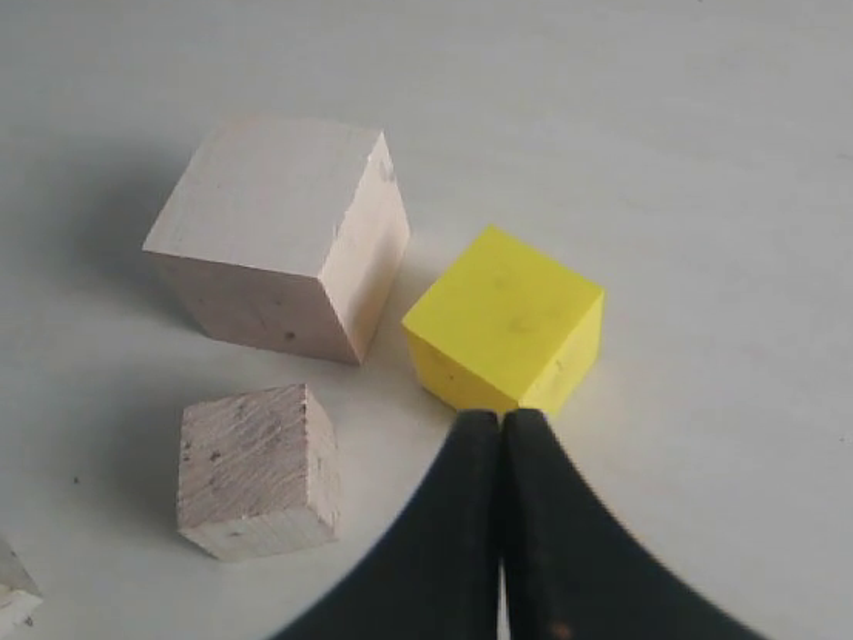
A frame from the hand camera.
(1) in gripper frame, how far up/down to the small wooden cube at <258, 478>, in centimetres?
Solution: The TCP, moving up or down in the tool frame to center on the small wooden cube at <258, 478>, needs to go 10.2 centimeters down.
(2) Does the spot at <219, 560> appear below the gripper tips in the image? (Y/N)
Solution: Y.
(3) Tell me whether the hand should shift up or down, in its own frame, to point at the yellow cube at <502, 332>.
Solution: In the gripper's own frame, the vertical direction toward the yellow cube at <502, 332> is down.
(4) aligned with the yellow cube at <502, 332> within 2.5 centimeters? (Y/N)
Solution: N
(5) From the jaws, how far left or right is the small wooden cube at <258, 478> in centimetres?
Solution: For the small wooden cube at <258, 478>: 8.6 centimeters left.
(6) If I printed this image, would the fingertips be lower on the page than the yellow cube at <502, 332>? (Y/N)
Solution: Y.
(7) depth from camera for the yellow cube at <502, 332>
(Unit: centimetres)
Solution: Looks like 30.1 centimeters.
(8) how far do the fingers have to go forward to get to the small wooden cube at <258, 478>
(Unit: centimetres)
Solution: Around 13.6 centimeters to go.
